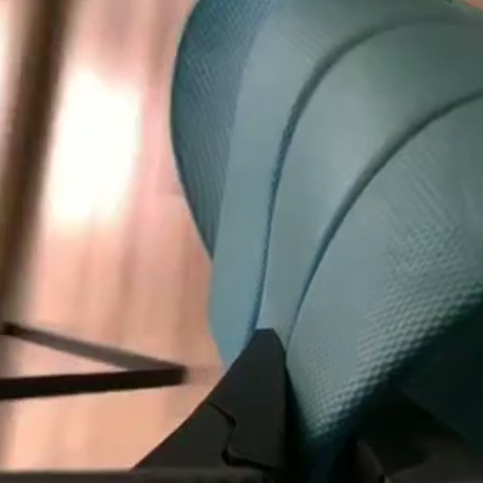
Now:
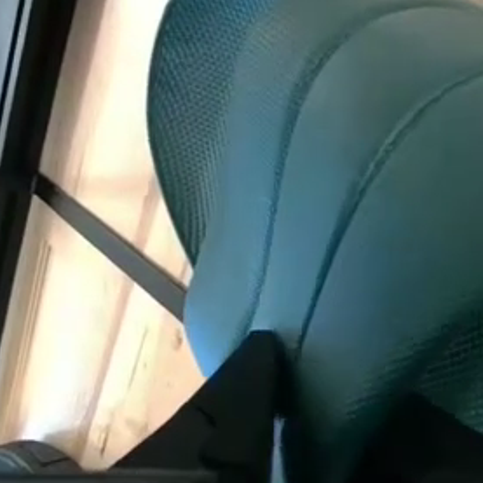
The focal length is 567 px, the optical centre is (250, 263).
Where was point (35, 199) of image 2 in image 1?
[10, 342]
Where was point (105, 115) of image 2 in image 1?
[53, 280]
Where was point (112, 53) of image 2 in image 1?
[54, 248]
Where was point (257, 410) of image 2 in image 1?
on the gripper
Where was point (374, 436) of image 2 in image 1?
on the gripper
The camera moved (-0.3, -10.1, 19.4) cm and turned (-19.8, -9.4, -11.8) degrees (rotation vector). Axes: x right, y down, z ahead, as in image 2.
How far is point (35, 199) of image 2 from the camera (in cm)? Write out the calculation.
In image 1: (10, 342)
Lens distortion: small
Corrected for the turn = (10, 342) rotated by (19.8, 9.4, 11.8) degrees = (118, 105)
Disparity in y = 105 - 199 = -94 px
Pixels from centre = 105 - 263 = -158 px
Depth = (focal length * move down - pixels from centre * move ahead) / disparity = (567 * (-10.1) - (-158) * 19.4) / (-94) = (-5726.7 - (-3065.2)) / (-94) = -2661.5 / (-94) = 28.3 cm
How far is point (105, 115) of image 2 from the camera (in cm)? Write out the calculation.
In image 1: (53, 280)
Lens distortion: small
Corrected for the turn = (53, 280) rotated by (19.8, 9.4, 11.8) degrees = (165, 49)
Disparity in y = 49 - 115 = -66 px
Pixels from centre = 49 - 263 = -214 px
Depth = (focal length * move down - pixels from centre * move ahead) / disparity = (567 * (-10.1) - (-214) * 19.4) / (-66) = (-5726.7 - (-4151.6)) / (-66) = -1575.1 / (-66) = 23.9 cm
